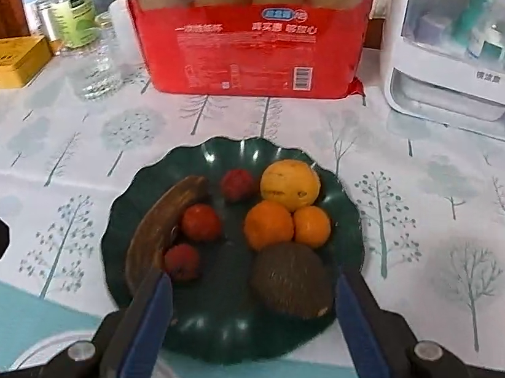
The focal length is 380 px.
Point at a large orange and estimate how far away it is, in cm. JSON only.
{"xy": [290, 182], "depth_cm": 33.7}
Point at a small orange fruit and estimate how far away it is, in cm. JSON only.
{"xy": [267, 221], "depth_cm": 31.7}
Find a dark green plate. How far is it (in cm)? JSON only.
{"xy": [219, 324], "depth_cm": 29.4}
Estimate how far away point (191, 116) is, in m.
0.475
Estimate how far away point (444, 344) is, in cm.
27.7
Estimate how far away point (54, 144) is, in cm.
45.0
